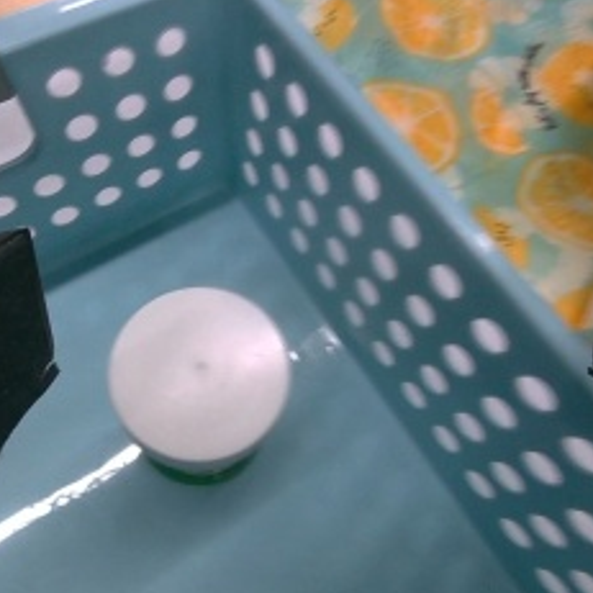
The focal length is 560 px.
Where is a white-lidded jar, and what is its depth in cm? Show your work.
Pixel: (198, 376)
Endpoints: (137, 439), (264, 312)
Size in the image = sqrt((264 - 137)^2 + (439 - 312)^2) = 180 px
True size ≈ 4.0 cm
Depth = focal length * true size / size in the image = 560 * 4.0 / 180 = 12.4 cm
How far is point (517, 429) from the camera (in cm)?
12.8
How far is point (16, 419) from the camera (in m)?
0.078
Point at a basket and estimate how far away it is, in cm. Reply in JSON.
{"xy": [409, 291], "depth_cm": 13.9}
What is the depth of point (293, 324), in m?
0.190
